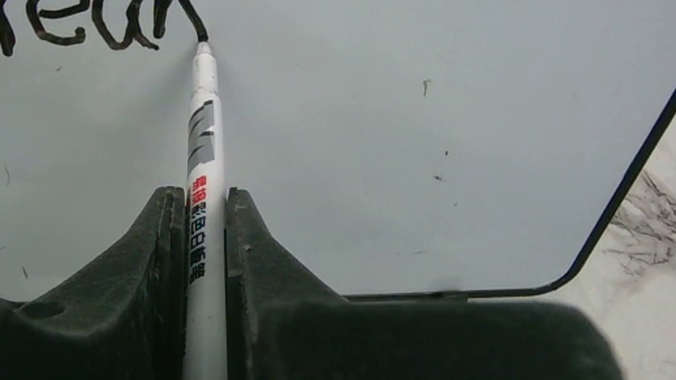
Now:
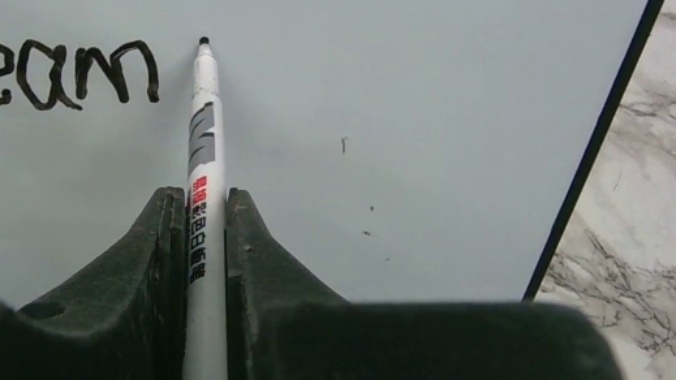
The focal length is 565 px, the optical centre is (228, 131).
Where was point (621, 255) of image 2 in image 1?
[674, 193]
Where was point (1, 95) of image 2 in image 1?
[75, 34]
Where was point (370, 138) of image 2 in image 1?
[454, 74]
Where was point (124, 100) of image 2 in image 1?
[202, 39]
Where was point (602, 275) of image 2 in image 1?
[654, 212]
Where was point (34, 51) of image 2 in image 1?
out of view
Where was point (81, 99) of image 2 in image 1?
[158, 38]
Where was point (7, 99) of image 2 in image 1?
[80, 38]
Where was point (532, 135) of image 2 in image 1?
[619, 70]
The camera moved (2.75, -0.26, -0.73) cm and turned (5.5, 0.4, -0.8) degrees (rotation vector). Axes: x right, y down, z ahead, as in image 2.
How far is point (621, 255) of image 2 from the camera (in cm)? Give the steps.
Same point in image 1: (674, 193)
Lens distortion: too large to triangulate
Depth by eye ≈ 35.5 cm
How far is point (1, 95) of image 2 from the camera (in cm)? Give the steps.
Same point in image 1: (75, 34)
Lens distortion: small
With the camera's turn undone = (75, 34) rotated by (-5.5, -0.4, 0.8) degrees = (74, 87)
Disparity in x = 74 − 1 = 73 px
Pixels from centre = 74 − 228 = -154 px
Depth = (focal length × move right − pixels from centre × move ahead) ÷ disparity = (565 × 2.75 − (-154) × (-0.73)) ÷ 73 = (1553.75 − 112.42) ÷ 73 = 1441.33 ÷ 73 = 19.7 cm
